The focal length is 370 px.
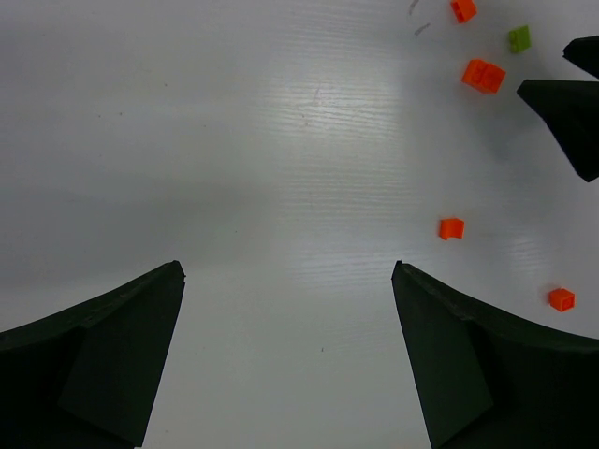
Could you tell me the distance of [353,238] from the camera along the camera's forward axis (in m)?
0.289

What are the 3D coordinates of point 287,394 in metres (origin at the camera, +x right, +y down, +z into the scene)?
(-0.013, 0.150, 0.322)

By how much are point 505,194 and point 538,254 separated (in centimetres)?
8.0

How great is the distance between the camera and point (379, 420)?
36.1 centimetres

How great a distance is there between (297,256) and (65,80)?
185mm

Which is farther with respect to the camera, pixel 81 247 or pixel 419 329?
pixel 81 247

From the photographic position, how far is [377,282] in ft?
1.009

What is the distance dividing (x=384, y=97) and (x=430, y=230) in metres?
0.116

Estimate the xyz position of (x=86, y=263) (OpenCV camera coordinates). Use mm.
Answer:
(-146, 26, 245)

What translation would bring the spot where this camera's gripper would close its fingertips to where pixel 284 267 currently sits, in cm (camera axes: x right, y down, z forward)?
(-0.8, 1.4, 13.3)

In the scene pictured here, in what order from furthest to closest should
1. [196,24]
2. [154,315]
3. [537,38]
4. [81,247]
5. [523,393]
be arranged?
[537,38]
[81,247]
[196,24]
[154,315]
[523,393]

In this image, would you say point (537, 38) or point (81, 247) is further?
point (537, 38)

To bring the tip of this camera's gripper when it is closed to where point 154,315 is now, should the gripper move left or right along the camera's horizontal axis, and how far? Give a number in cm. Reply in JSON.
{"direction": "left", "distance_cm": 4.2}

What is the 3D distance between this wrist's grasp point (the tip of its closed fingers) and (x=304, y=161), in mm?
128

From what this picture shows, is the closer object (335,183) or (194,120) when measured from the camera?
(194,120)

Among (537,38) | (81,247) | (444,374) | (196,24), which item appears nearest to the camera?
(444,374)

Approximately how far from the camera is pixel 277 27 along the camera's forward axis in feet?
0.748

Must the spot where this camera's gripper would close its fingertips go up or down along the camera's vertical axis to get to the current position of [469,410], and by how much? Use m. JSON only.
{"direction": "down", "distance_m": 0.024}

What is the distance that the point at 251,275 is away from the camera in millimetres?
277

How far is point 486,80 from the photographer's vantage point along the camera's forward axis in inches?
10.26

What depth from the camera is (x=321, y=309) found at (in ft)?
0.993

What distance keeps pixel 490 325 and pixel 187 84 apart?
21.4 cm

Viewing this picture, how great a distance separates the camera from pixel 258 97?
23.9cm

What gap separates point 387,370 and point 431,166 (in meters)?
0.192

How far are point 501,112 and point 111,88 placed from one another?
0.912ft

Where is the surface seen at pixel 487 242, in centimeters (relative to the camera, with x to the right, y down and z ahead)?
(16.3, 1.6, 32.3)

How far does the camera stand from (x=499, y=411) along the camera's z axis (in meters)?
0.071
